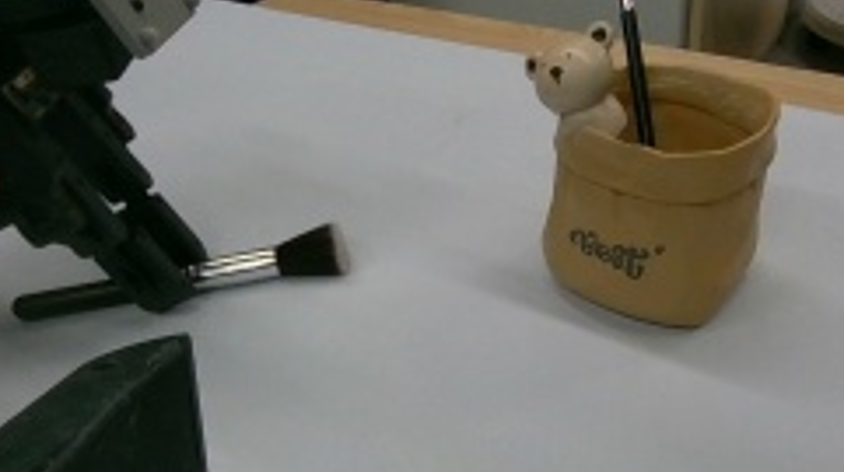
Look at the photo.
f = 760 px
If the goal is to get the tan cup farther from the photo's vertical midline, should I tap its right or left side?
Answer: Left.
Which side of the image, left or right, is farther from the tan cup?
Answer: Left.
